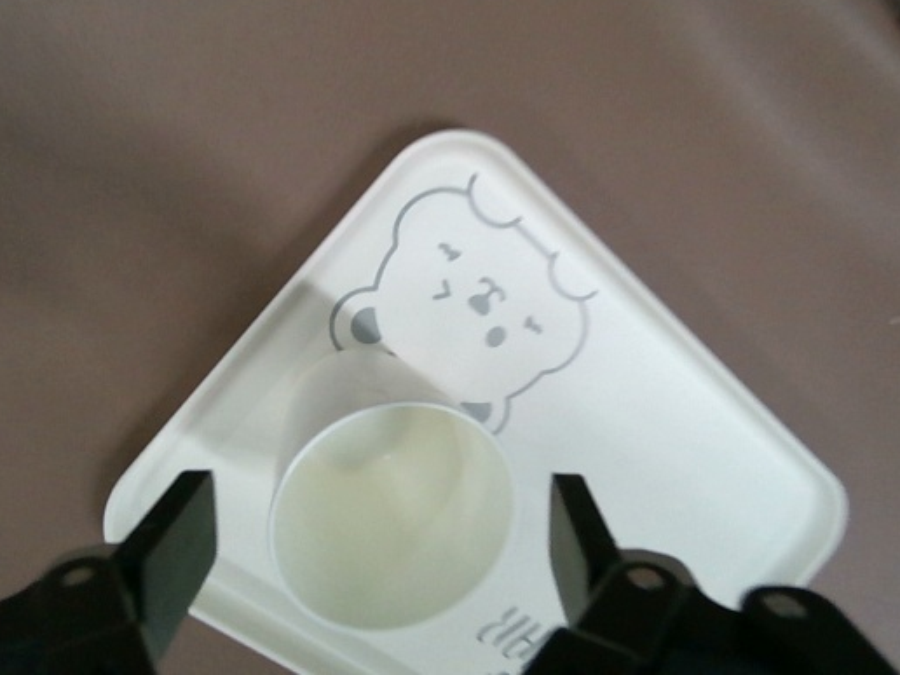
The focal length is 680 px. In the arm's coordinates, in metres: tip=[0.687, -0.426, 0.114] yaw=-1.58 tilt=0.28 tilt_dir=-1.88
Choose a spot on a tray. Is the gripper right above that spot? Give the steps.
Tray: pixel (679, 433)
Going straight down, the gripper lands at: (323, 373)
Gap right in the image ~ 0.165 m
Gap up in the image ~ -0.047 m
Image right, in the arm's axes = (cos(yaw), sin(yaw)) = (cos(-1.58), sin(-1.58)) = (-0.009, -1.000)
Image up, in the arm's axes = (-sin(yaw), cos(yaw)) = (1.000, -0.009)
Move = gap right * image right + gap up * image up = 0.165 * (-0.009, -1.000) + (-0.047) * (1.000, -0.009) = (-0.048, -0.165) m
Goal = tip + move = (0.687, -0.426) + (-0.048, -0.165) = (0.639, -0.591) m
Length of the move = sqrt((-0.048)**2 + (-0.165)**2) = 0.172 m
Lined up (within 0.02 m)? 0.172 >= 0.02, so no
